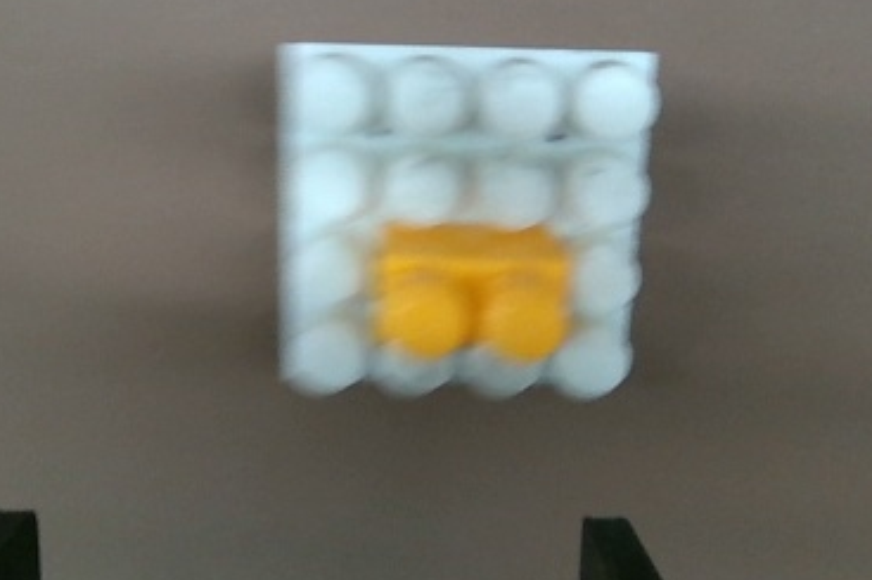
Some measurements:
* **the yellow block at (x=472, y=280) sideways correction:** 4.3 centimeters to the right.
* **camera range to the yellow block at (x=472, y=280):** 30.0 centimeters.
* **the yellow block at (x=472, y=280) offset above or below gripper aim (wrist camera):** 2.0 centimeters up.
